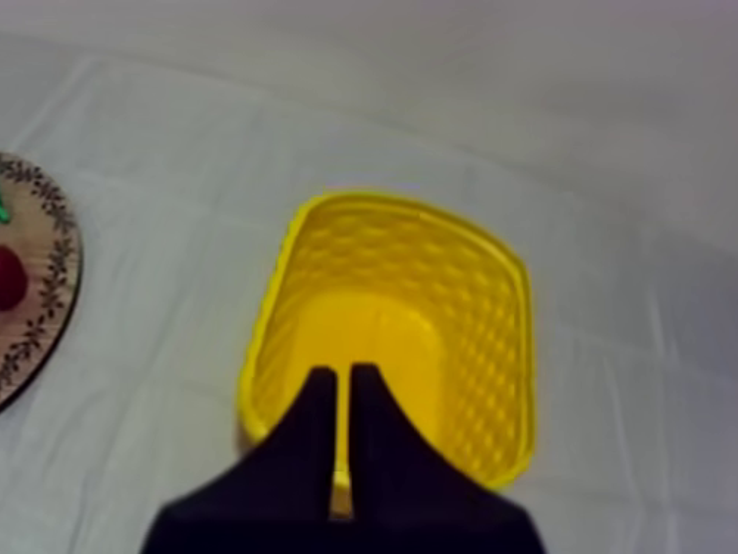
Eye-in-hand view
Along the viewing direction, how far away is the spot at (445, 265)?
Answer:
453 mm.
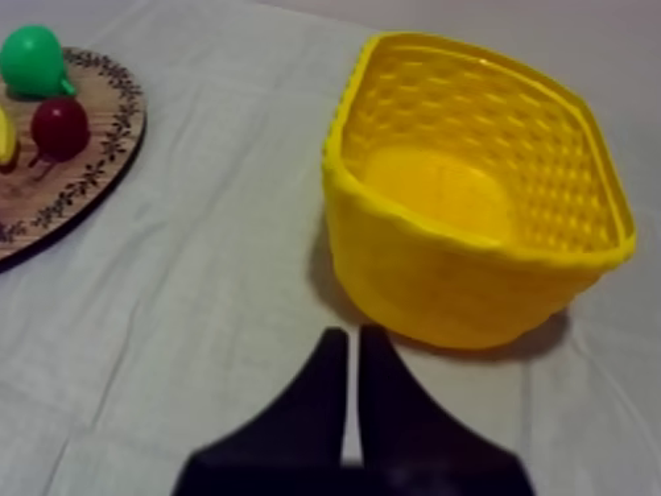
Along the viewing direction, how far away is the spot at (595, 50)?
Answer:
536 mm.
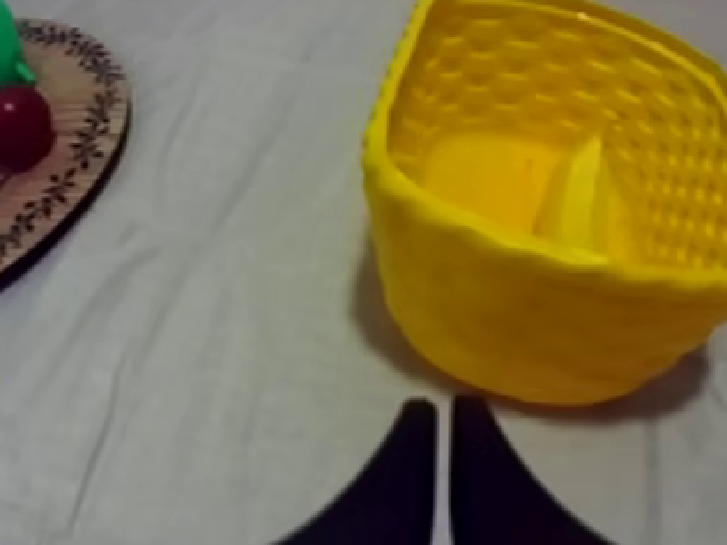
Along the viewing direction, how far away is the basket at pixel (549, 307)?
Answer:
235 mm.
